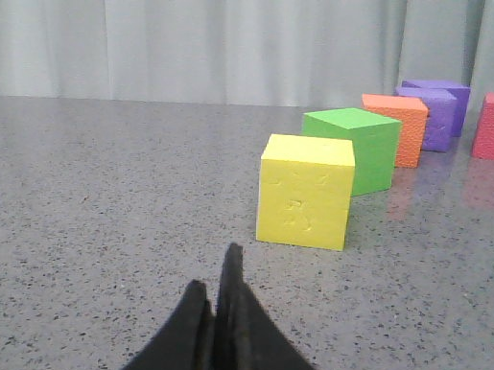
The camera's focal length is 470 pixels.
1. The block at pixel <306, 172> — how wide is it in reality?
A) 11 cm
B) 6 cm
B) 6 cm
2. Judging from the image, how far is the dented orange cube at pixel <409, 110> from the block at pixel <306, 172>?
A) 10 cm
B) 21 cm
B) 21 cm
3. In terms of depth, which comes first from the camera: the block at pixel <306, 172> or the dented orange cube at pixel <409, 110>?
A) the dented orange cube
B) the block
B) the block
